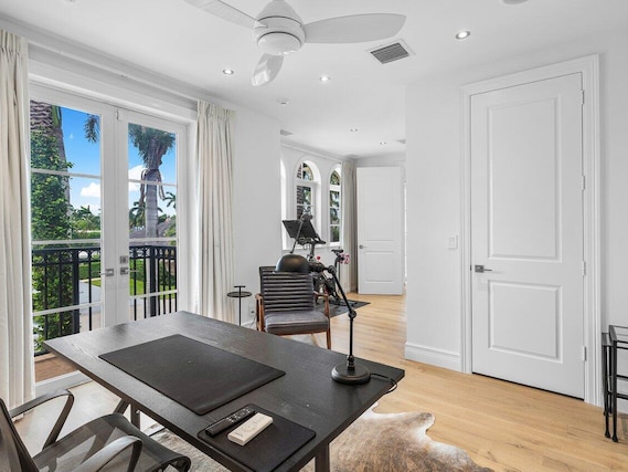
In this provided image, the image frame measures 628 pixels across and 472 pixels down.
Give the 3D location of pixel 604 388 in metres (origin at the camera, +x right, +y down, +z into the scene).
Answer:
(1.86, 0.98, 2.32)

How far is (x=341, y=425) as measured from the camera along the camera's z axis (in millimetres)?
1080

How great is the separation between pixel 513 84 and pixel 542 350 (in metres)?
2.09

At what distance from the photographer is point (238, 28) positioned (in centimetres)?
240

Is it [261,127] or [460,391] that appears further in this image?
[261,127]

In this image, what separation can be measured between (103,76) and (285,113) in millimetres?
1950

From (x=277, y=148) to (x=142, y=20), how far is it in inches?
91.1

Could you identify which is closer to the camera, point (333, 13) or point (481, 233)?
point (333, 13)

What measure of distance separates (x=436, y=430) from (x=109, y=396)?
2320mm

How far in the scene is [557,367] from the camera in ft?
8.94

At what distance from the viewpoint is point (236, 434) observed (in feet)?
3.25

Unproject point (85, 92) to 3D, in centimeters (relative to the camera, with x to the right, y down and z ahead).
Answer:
(-179, -113, 271)

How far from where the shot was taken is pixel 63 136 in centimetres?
269

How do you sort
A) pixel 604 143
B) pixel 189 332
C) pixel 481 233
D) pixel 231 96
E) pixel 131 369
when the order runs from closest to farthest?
pixel 131 369 < pixel 189 332 < pixel 604 143 < pixel 481 233 < pixel 231 96

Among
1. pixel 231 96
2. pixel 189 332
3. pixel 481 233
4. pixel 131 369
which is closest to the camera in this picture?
pixel 131 369

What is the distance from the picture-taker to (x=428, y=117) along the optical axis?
3.24 m

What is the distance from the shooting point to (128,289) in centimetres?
310

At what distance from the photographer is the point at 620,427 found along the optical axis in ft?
7.56

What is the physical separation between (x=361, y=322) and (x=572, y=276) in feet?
8.30

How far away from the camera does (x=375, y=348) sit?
3686mm

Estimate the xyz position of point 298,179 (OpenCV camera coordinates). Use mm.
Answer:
(-269, -957, 5994)

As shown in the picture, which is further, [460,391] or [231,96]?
[231,96]

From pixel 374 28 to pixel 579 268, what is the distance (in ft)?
7.40
